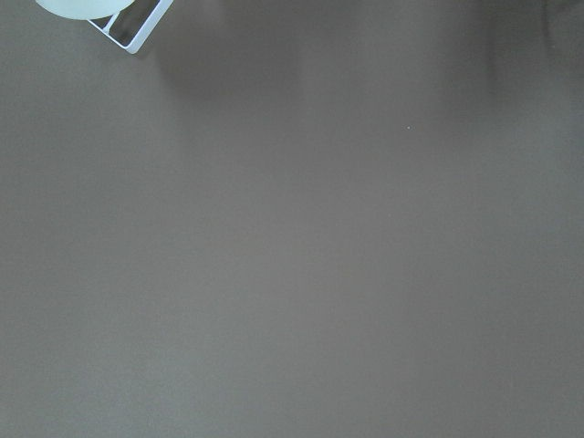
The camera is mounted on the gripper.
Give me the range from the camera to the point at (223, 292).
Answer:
37.0 centimeters
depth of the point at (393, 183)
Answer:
35.3 centimeters
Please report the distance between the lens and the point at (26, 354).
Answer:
38.8 centimeters
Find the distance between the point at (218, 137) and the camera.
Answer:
36.3 centimeters
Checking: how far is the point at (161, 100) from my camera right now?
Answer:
36.5 centimeters
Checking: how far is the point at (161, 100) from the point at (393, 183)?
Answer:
21.0 centimeters
